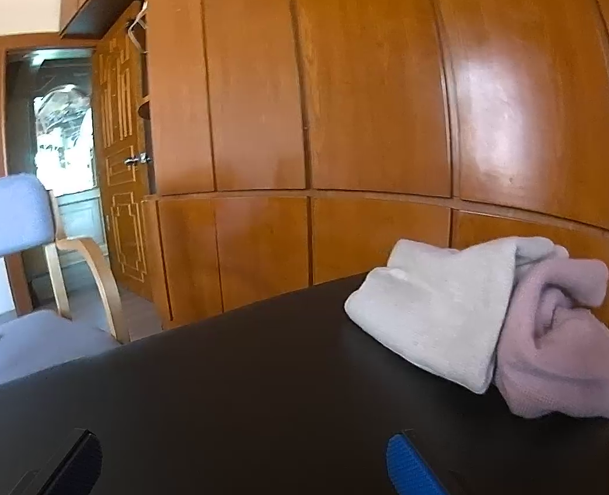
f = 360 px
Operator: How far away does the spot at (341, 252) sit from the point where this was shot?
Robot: Its depth is about 833mm.
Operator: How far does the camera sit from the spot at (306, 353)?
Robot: 374mm.
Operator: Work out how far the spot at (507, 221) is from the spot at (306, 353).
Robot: Close to 456mm.
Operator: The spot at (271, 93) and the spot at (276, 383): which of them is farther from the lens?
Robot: That would be the spot at (271, 93).
